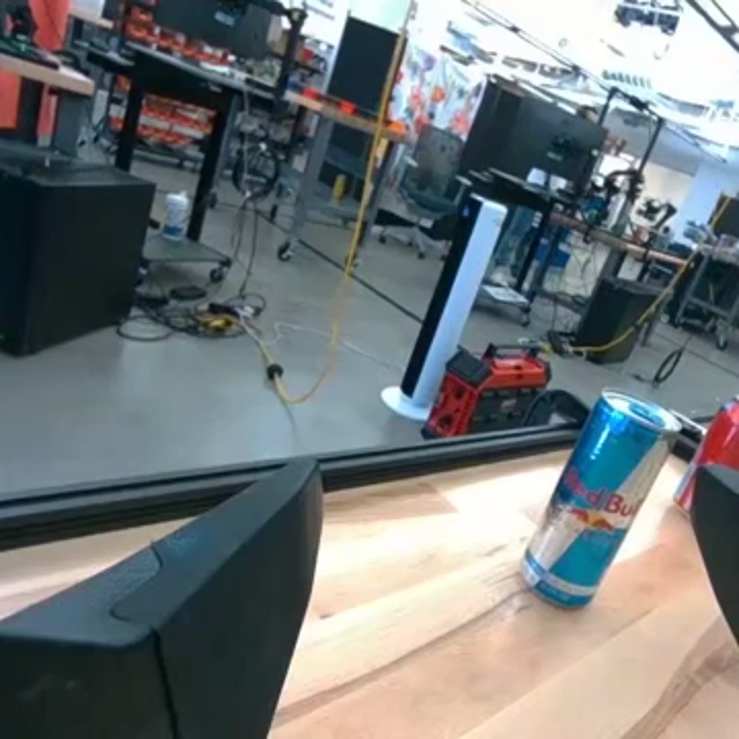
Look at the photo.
to bring the red can at (735, 444) to the blue can at (596, 499), closer to camera or farther from camera?
[A] farther
[B] closer
[B] closer
Is the blue can at (596, 499) thinner than 1.3 in in width?
[A] Yes
[B] No
[B] No
The blue can at (596, 499) stays where it is. Does the red can at (735, 444) need to be moved left or right to reach it?
[A] right
[B] left
[B] left
